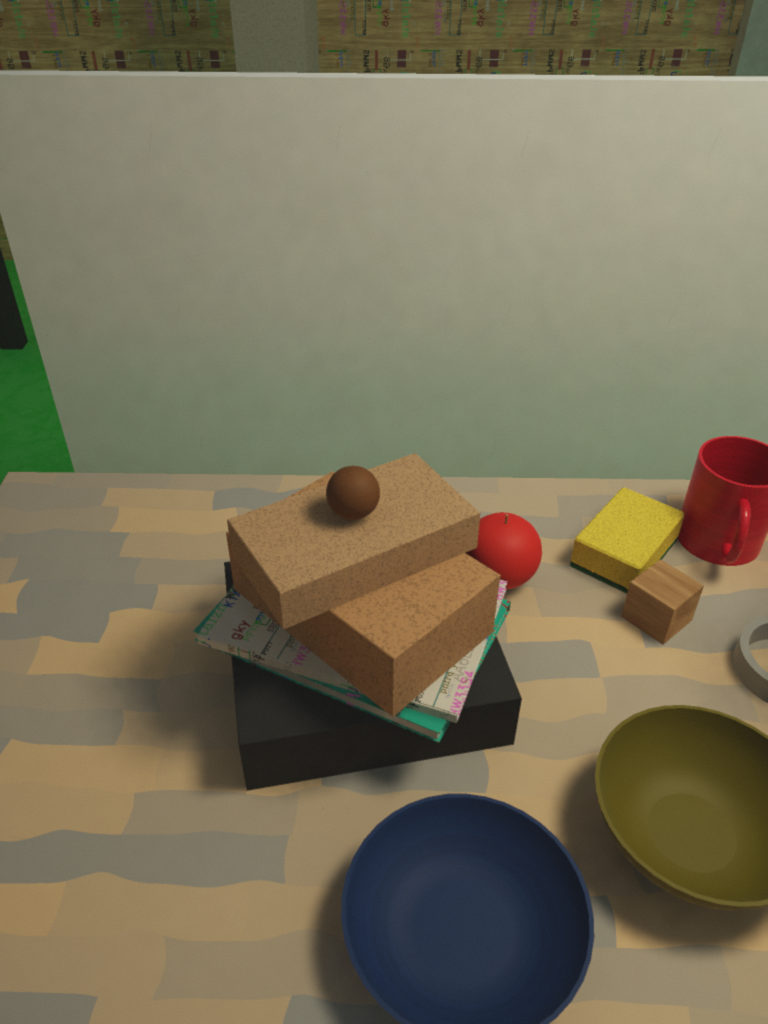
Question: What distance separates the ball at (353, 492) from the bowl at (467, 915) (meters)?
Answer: The distance of the ball at (353, 492) from the bowl at (467, 915) is about 0.303 meters.

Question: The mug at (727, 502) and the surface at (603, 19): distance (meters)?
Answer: As the crow flies, the mug at (727, 502) to the surface at (603, 19) is 2.776 meters.

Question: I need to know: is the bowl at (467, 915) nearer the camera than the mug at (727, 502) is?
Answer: yes

